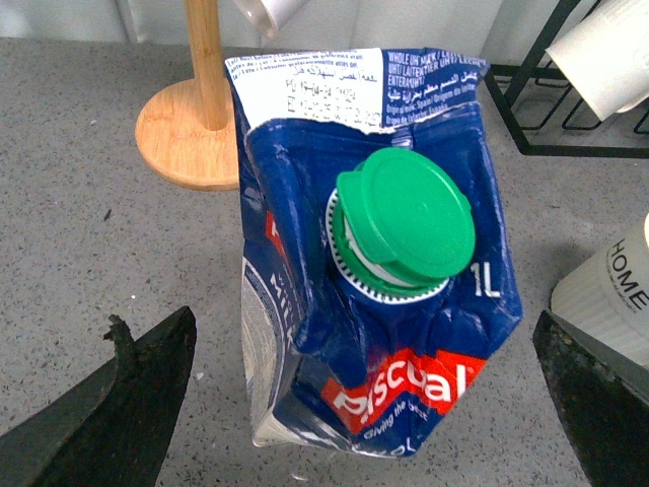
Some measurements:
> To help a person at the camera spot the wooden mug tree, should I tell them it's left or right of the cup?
left
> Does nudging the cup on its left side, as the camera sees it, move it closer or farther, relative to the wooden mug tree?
farther
